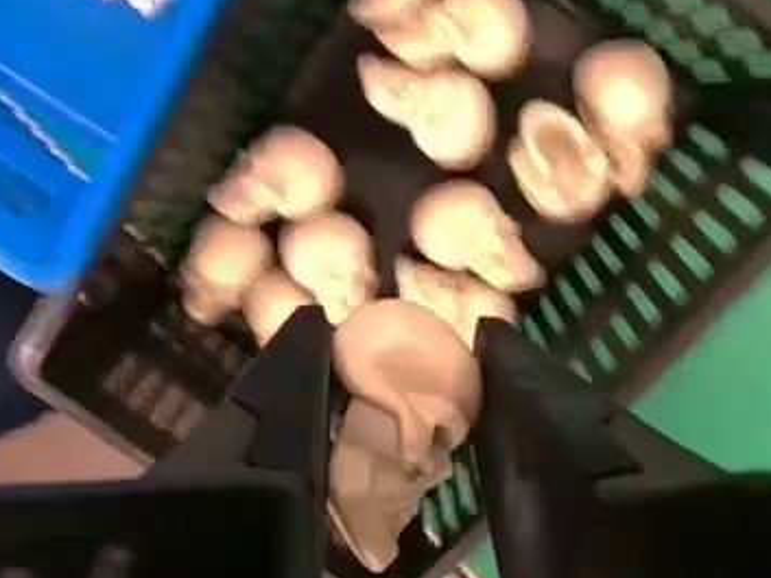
> Nudge the cream skull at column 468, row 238 a little leftward in the picture: are the cream skull-shaped toy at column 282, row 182 and the cream skull then closer together or further apart?
closer together
> If the cream skull-shaped toy and the cream skull swapped places, which one would move leftward in the picture, the cream skull-shaped toy or the cream skull?
the cream skull
